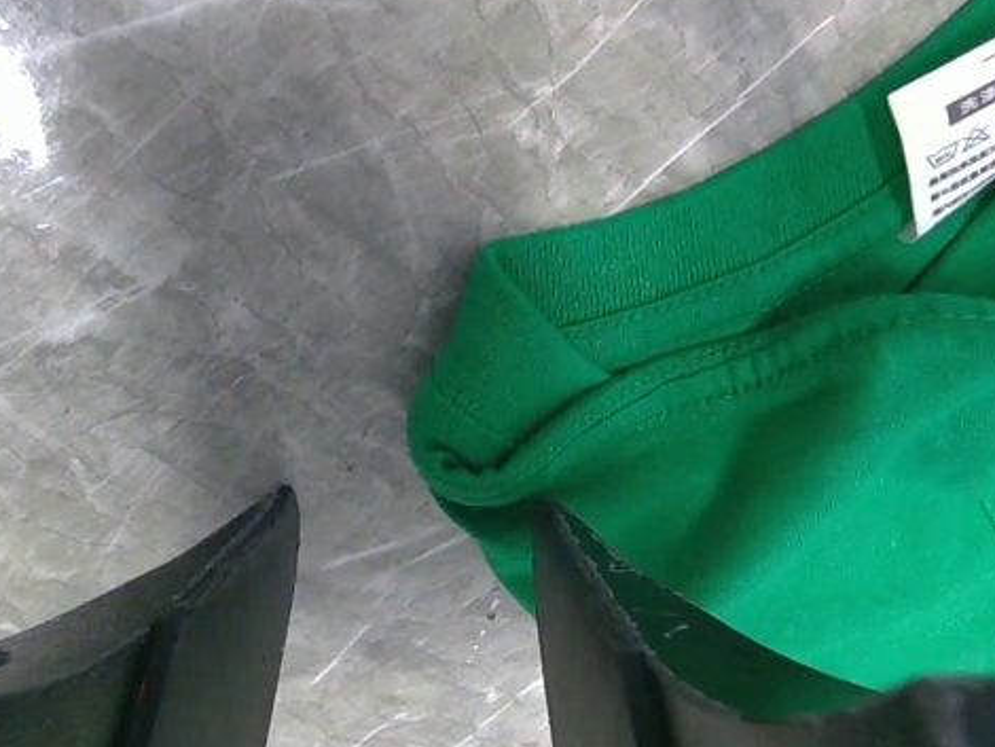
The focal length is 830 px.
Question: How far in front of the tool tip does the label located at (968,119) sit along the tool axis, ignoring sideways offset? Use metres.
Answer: The approach depth from the fingertips to the label located at (968,119) is about 0.035 metres.

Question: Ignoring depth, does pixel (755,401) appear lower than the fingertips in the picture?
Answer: No.

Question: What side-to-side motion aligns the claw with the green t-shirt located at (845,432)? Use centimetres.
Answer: Measured left/right from the fingertips, the green t-shirt located at (845,432) sits 7.1 centimetres to the right.

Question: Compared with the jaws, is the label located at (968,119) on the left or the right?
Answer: From the hand's current position, the label located at (968,119) is to the right.

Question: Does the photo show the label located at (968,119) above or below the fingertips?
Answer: In the photo, the label located at (968,119) is above the fingertips.

